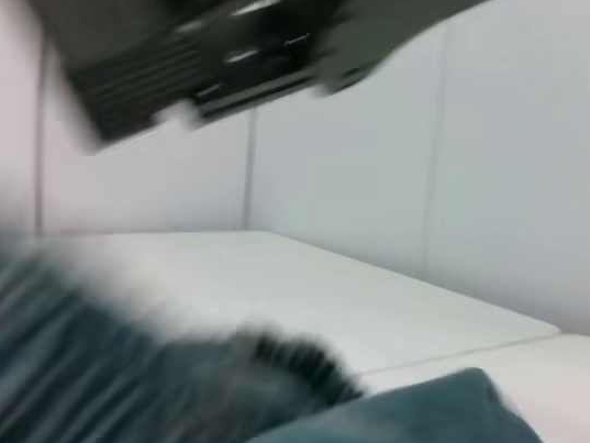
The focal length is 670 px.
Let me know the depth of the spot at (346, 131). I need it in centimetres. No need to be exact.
Maybe 104 centimetres.

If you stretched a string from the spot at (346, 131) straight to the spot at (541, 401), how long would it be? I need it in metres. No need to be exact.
Around 0.61 metres, point to point.

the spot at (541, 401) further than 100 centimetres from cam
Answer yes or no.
No

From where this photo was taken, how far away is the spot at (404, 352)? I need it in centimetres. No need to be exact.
60 centimetres or so.

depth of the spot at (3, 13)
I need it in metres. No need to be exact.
It's roughly 0.90 metres from the lens.

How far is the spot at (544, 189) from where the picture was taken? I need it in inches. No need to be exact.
Close to 31 inches.

